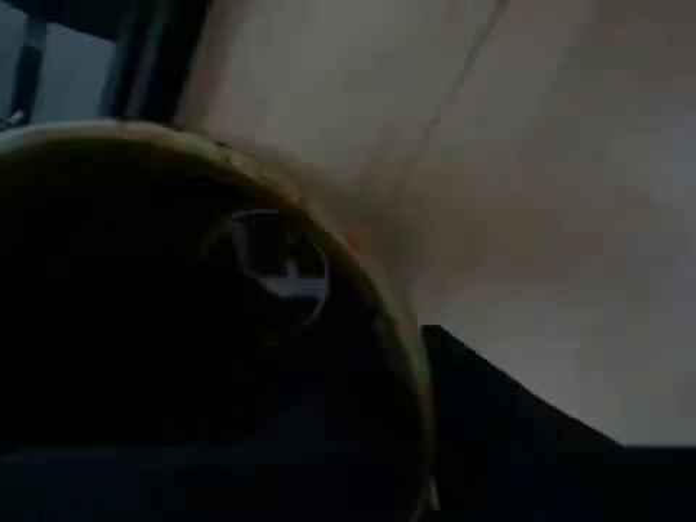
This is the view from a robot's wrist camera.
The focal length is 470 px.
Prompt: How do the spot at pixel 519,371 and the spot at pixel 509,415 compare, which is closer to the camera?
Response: That's the spot at pixel 509,415.

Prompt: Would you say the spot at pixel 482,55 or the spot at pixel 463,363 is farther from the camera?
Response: The spot at pixel 482,55 is more distant.

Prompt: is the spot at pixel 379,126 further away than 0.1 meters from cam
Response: Yes

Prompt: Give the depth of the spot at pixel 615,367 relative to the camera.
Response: Its depth is about 0.161 meters.

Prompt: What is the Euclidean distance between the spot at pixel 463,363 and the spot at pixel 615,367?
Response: They're about 0.107 meters apart.

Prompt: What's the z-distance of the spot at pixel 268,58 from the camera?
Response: That's 0.181 meters.

